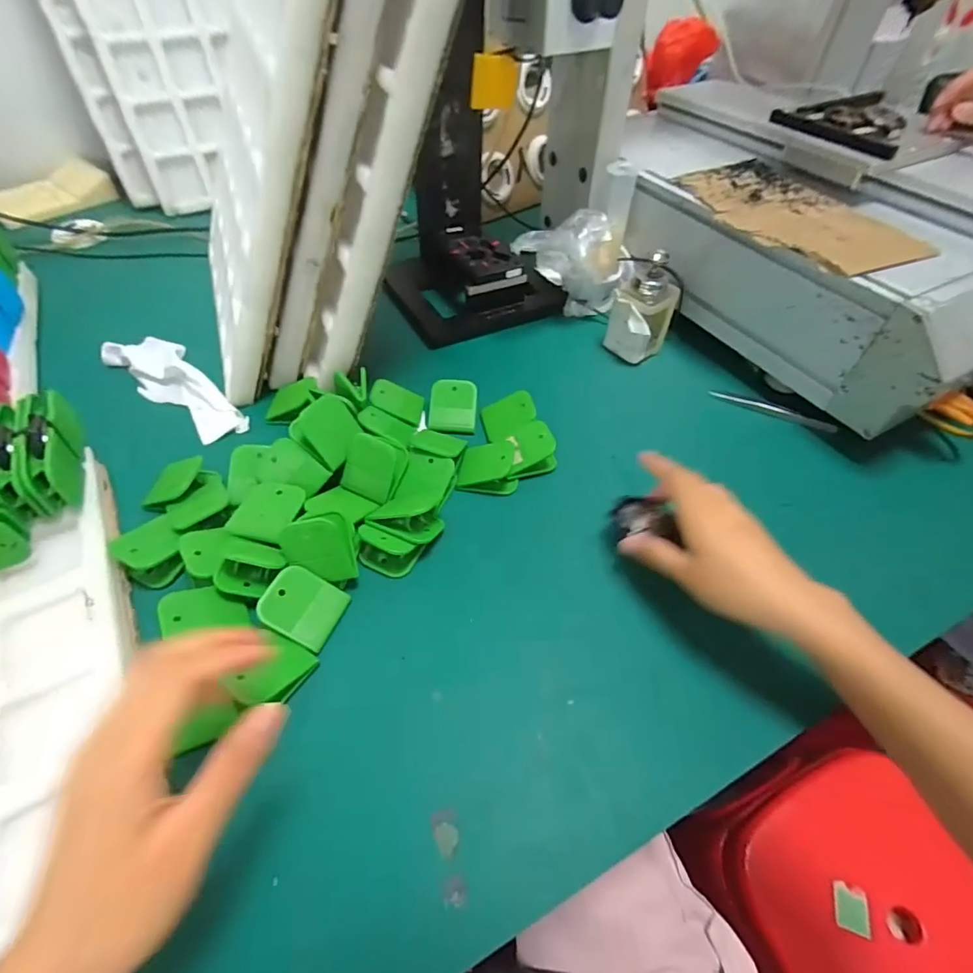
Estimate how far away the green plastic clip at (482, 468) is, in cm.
45.7
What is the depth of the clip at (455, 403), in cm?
50.5
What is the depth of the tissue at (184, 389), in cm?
51.9
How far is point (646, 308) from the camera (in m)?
0.53
